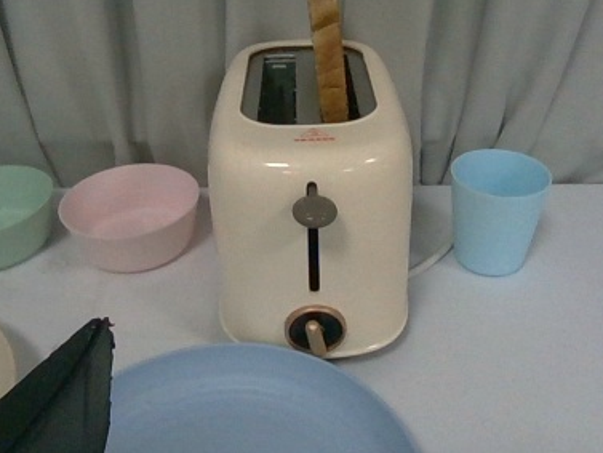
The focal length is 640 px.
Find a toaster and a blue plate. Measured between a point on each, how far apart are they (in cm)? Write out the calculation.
Toaster: pixel (311, 196), depth ≈ 35.2 cm
Blue plate: pixel (247, 447), depth ≈ 37.1 cm
Gap across the image ≈ 15.2 cm
Depth gap = 37.1 − 35.2 = 1.9 cm
Distance = √(gap across the image² + depth gap²) = √(15.2² + 1.9²) = 15.3 cm
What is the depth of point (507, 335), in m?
0.457
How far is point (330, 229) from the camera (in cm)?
37.3
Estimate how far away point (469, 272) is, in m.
0.516
